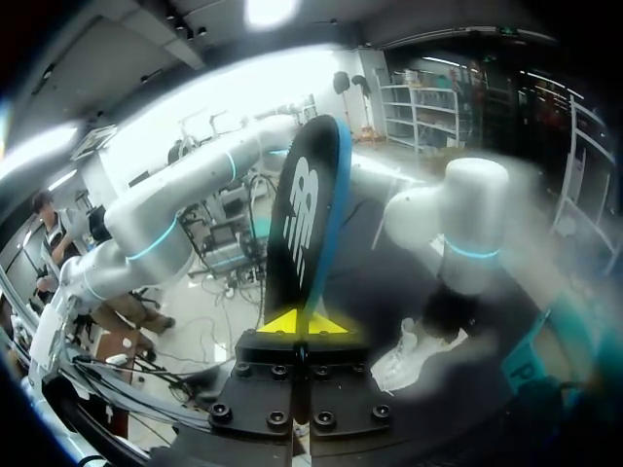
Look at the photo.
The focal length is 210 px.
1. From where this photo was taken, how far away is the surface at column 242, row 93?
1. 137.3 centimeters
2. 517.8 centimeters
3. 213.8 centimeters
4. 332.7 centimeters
4
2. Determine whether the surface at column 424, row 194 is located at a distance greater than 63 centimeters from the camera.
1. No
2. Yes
1
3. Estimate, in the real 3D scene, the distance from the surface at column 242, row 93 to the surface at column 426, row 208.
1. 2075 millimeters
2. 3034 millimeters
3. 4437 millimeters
3
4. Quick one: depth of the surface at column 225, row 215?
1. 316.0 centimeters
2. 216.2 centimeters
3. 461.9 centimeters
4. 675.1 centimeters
2
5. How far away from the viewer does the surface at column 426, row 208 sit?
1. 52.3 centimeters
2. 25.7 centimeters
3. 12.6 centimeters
2
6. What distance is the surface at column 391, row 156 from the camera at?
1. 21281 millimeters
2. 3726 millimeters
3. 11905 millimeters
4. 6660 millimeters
2
